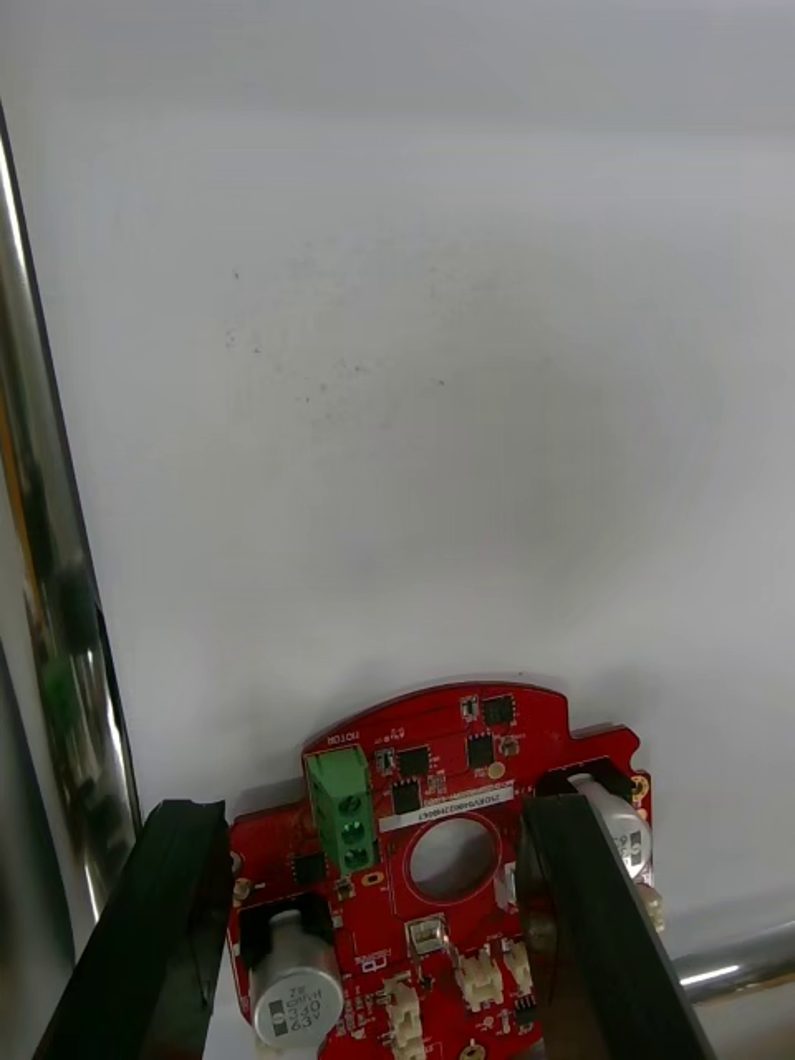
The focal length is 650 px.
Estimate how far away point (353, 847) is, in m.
0.109
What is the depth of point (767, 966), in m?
0.168
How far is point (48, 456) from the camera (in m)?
0.095
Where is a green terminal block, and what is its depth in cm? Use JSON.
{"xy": [340, 789], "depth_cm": 11.1}
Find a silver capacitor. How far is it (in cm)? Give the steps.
Pixel: (298, 991)
Opposite edges: (250, 984), (341, 975)
Size in pixels = √((341 - 250)² + (984 - 975)²) = 91 px
True size ≈ 1.6 cm
Distance from the camera = focal length · true size / size in pixels = 650 · 1.6 / 91 = 11.4 cm
